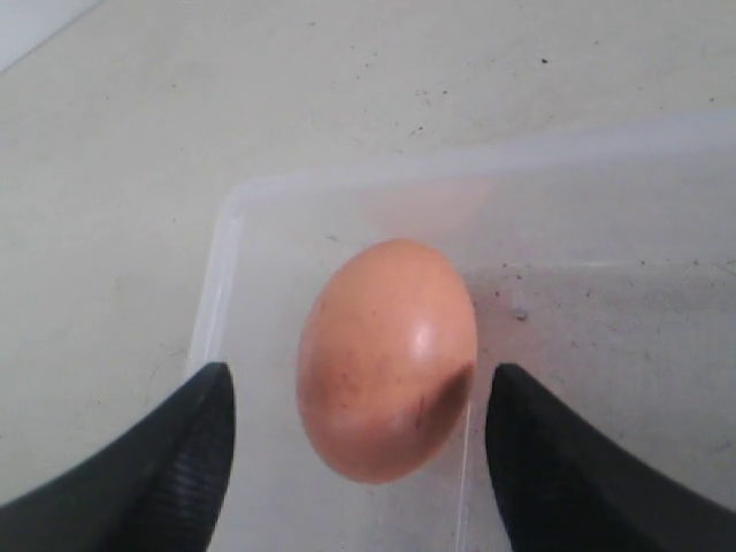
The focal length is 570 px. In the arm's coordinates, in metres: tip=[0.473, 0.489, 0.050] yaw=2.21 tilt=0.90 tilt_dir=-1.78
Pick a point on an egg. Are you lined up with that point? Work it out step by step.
Egg: at (385, 360)
Going straight down, the gripper lands at: (364, 403)
Gap right in the image ≈ 0.005 m
Gap up in the image ≈ 0.009 m
Image right, in the arm's axes = (cos(yaw), sin(yaw)) = (cos(2.21), sin(2.21)) = (-0.597, 0.803)
Image up, in the arm's axes = (-sin(yaw), cos(yaw)) = (-0.803, -0.597)
Move = gap right × image right + gap up × image up = 0.005 × (-0.597, 0.803) + 0.009 × (-0.803, -0.597) = (-0.010, -0.001) m
New position = tip + move = (0.473, 0.489) + (-0.010, -0.001) = (0.463, 0.488) m
Length of the move = √((-0.010)² + (-0.001)²) = 0.010 m
Lined up (within 0.02 m)? 0.010 < 0.02, so yes
